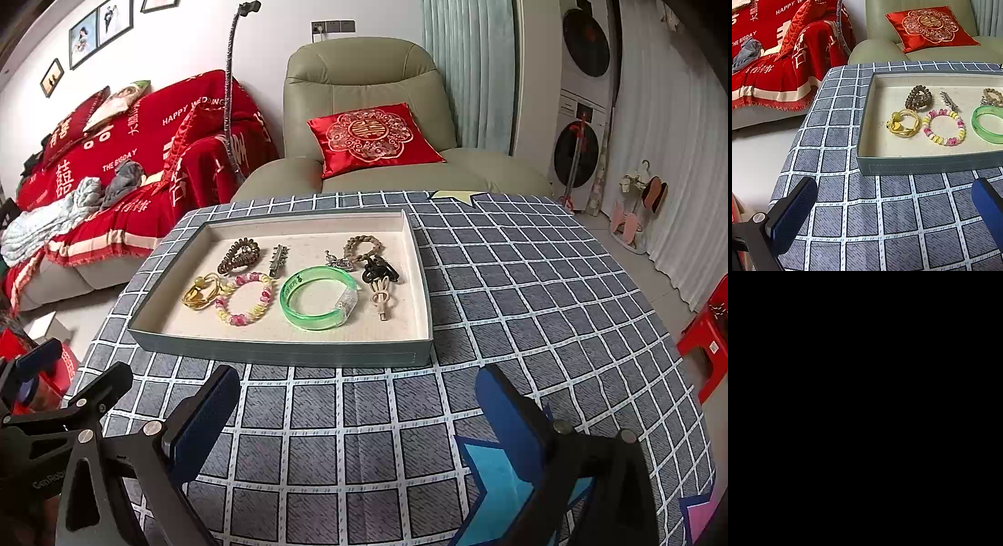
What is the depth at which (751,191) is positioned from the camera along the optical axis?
0.898m

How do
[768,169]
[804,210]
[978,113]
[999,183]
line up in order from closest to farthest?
[804,210], [999,183], [978,113], [768,169]

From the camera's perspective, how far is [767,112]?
3.256 ft

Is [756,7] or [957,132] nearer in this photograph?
[957,132]

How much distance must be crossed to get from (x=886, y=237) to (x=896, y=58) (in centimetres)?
63.3

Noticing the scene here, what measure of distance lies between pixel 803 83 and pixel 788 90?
0.386ft

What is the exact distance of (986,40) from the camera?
796 millimetres

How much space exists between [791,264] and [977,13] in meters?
1.595

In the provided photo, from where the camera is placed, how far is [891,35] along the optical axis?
1004 millimetres

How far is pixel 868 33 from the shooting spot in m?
1.089

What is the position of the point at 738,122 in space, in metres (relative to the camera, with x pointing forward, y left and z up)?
(1.027, 0.875, 0.070)

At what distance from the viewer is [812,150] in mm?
260

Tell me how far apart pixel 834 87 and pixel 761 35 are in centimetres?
132.9

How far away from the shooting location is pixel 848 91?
0.363 metres

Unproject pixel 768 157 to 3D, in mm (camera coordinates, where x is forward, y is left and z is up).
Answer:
(1061, 635, -146)

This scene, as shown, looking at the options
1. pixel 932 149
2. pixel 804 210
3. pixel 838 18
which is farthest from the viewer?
pixel 838 18

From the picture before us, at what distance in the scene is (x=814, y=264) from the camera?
0.150 meters

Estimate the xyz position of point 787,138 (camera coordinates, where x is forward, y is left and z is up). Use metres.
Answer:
(1.154, 0.538, -0.025)

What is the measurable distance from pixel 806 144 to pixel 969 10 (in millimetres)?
1403

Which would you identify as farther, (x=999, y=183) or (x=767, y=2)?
(x=767, y=2)

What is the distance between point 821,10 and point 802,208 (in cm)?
117.5

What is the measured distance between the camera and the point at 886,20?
38.68 inches

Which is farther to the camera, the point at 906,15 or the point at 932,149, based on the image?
the point at 906,15
